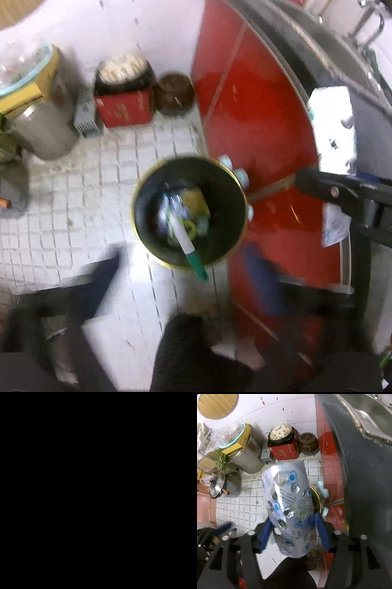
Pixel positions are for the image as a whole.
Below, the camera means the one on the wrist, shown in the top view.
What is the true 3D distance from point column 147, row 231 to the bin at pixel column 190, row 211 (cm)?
15.3cm.
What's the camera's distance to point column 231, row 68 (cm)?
42.0cm.
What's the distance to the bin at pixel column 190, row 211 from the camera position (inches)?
21.1in.
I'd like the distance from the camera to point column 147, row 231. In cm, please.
42.7cm.
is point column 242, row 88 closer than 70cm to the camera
Yes.
